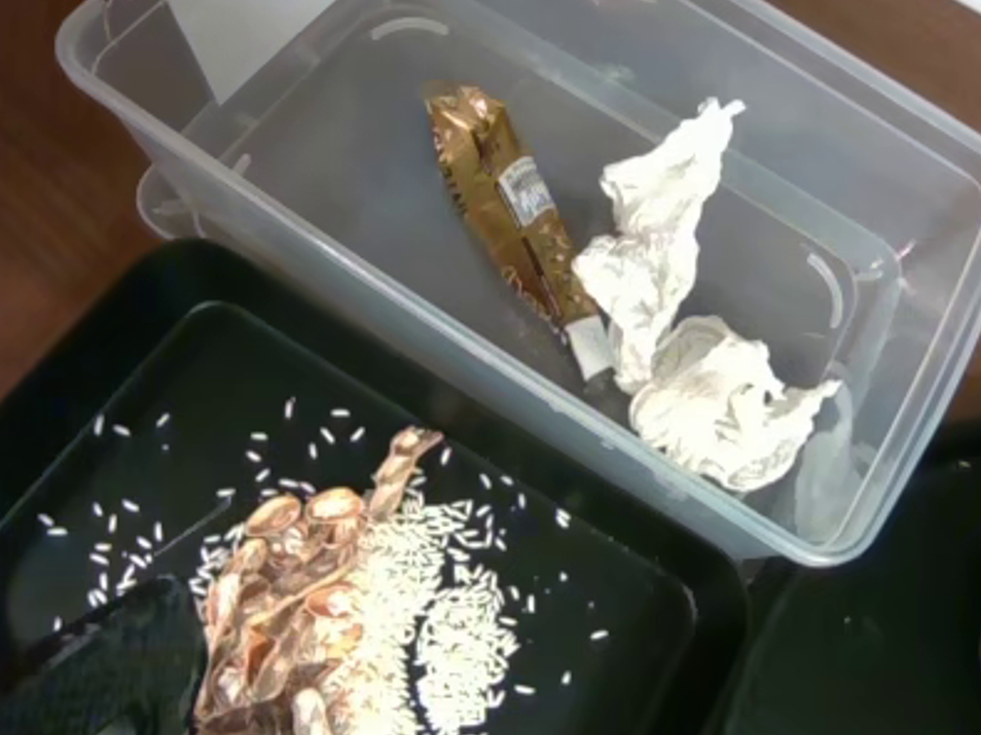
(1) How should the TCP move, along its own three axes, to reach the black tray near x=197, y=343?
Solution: left: 168 millimeters, down: 81 millimeters, forward: 228 millimeters
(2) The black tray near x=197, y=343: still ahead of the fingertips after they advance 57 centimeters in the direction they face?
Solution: no
